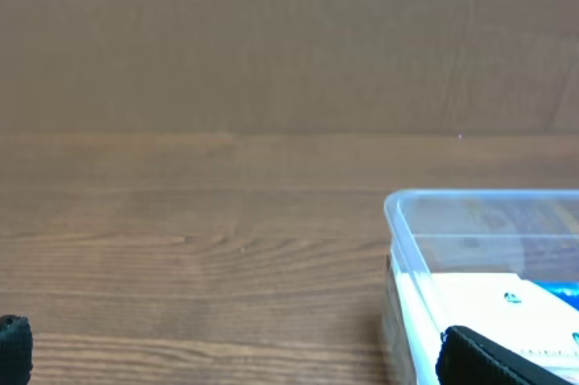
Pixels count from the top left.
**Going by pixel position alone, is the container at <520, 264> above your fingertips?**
Yes.

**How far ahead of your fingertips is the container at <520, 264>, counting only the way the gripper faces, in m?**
Something like 0.176 meters.

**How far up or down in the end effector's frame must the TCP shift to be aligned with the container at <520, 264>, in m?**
Shift 0.106 meters down.

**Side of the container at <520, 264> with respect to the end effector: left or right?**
That's right.

